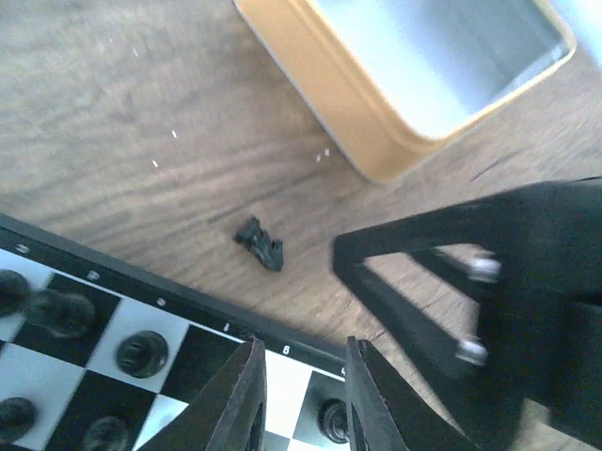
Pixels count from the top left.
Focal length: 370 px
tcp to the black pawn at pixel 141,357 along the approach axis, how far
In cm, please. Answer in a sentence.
The approach depth from the fingertips to the black pawn at pixel 141,357 is about 4.5 cm.
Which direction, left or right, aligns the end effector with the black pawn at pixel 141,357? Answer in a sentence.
For alignment with the black pawn at pixel 141,357, the direction of travel is left.
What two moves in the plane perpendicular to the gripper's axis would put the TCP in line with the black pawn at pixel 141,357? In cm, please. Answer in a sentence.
To line the gripper up with the black pawn at pixel 141,357 in its own frame, it should move 6.9 cm left and 4.2 cm down.
